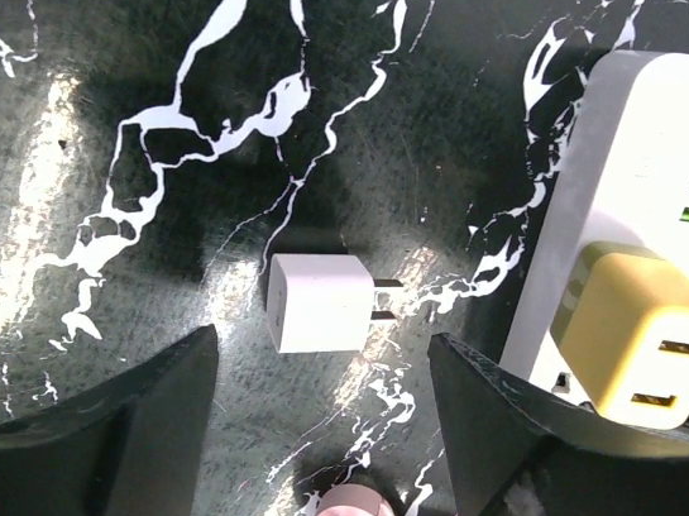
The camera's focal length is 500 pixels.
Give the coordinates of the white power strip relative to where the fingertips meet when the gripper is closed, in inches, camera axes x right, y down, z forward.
(3.9, -2.6, 0.0)
